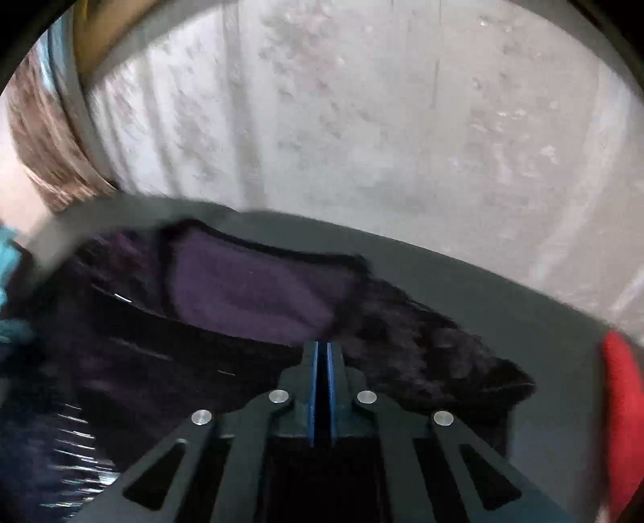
Okay, how far behind the surface at (203, 260) does the surface at (349, 226) sit? In centimeters, please. Just the number.
10.4

Give me the depth of the table at (503, 306). In centimeters, please. Just the number.
17.3

Is the surface at (440, 288) less than 36 cm from the camera?
Yes.

What's the camera's distance to the surface at (394, 296)? In centimeters, please. Just the number.
16.5

What is the distance between the camera and the surface at (215, 369)? In centimeters, please. Just the number.
12.8

How far away does the surface at (273, 310) sit from the point where this was shot? In centimeters, please. Just the number.
15.8

What depth would a depth sensor at the camera report for the surface at (267, 76)? In centimeters, please. Just the number.
18.3

Estimate the real-world distance between the surface at (440, 288) and the surface at (273, 310). In centimeters, please. Just the number.
12.5

